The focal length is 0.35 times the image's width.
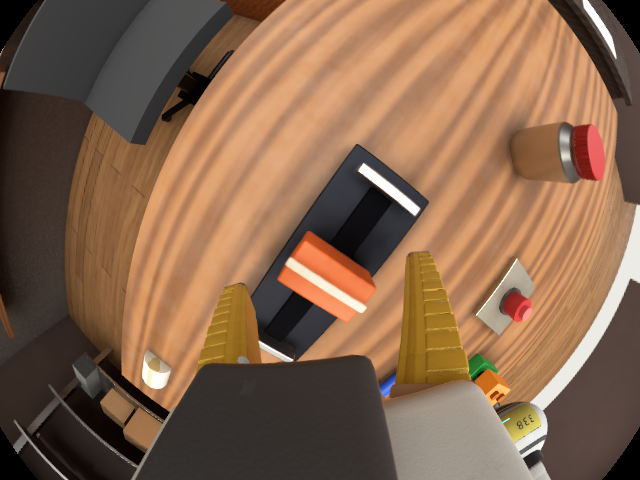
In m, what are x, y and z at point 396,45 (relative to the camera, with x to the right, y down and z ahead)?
(0.087, -0.222, 0.176)

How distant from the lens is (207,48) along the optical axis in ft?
2.52

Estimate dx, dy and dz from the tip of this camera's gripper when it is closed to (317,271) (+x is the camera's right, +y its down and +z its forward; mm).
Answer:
(-7, -11, 2)

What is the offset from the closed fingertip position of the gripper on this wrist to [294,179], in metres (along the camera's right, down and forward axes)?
(-0.031, -0.096, 0.054)

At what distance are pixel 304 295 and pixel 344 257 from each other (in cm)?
4.8

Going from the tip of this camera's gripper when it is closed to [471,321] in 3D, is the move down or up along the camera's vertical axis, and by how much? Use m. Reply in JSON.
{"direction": "down", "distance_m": 0.084}

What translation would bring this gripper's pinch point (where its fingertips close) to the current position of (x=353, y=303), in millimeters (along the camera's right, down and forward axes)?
(21, 15, 4)

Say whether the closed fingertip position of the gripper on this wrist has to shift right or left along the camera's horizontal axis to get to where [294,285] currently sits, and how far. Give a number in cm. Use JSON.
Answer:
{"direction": "left", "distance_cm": 2.5}

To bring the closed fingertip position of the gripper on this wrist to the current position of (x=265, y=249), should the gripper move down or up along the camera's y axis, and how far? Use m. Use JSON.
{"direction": "up", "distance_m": 0.024}

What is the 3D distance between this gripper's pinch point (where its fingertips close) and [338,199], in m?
0.08

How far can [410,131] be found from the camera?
7.97 inches

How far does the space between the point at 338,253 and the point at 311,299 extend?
0.05m

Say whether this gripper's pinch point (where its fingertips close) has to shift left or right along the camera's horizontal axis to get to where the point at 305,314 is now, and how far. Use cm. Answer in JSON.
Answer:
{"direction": "left", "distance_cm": 2.1}

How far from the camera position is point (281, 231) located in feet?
0.76

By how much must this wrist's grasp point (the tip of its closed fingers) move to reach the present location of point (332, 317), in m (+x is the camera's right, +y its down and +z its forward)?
(0.008, 0.048, 0.063)

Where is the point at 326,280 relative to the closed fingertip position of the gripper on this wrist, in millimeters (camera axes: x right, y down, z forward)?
(-1, -4, 1)

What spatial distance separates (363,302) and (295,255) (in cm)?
6.7

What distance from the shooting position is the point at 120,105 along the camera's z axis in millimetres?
388

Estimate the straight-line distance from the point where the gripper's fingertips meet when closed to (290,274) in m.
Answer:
0.03

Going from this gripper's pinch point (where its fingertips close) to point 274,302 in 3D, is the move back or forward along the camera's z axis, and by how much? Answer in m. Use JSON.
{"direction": "forward", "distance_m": 0.060}
